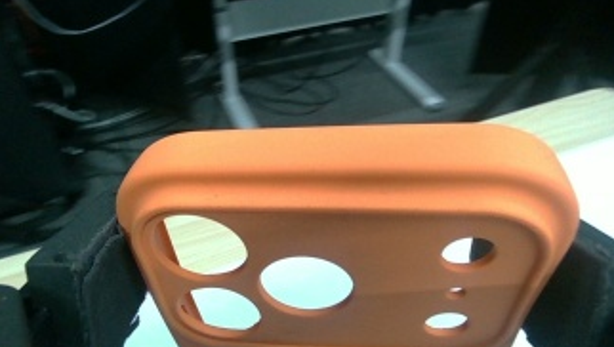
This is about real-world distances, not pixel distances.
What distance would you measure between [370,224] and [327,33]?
2.244 m

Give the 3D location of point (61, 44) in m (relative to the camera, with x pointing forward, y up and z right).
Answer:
(1.295, 0.420, -0.798)

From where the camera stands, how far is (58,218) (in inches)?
48.06

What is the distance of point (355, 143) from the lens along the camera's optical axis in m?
0.062

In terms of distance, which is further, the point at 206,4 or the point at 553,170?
the point at 206,4

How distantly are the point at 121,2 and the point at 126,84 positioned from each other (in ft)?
1.138

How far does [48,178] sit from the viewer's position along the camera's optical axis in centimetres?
117.7

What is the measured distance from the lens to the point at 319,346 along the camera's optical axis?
0.084m

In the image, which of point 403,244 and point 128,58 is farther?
point 128,58

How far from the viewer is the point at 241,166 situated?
6.1cm

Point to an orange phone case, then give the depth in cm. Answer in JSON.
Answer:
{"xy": [334, 225], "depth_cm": 6.2}

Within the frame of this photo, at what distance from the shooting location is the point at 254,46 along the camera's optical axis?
6.788 ft

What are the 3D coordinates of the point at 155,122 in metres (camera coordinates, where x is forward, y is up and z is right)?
(1.593, 0.199, -0.597)

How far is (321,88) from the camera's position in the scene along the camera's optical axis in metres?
1.811

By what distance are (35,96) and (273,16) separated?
0.893 metres

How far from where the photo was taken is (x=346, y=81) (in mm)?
1854

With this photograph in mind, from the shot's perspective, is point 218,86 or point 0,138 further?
point 218,86

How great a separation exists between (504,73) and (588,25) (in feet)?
0.918
